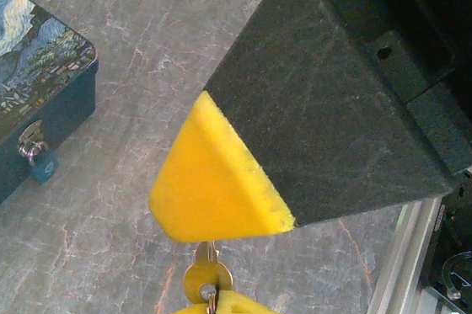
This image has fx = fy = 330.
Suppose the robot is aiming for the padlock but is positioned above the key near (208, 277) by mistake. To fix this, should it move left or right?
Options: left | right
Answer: left
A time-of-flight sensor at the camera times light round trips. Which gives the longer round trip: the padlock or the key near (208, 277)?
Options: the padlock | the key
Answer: the padlock
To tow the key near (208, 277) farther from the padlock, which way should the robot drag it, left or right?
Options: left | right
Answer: right
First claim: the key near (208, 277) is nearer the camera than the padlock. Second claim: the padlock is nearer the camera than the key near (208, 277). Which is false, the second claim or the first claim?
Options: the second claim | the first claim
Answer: the second claim
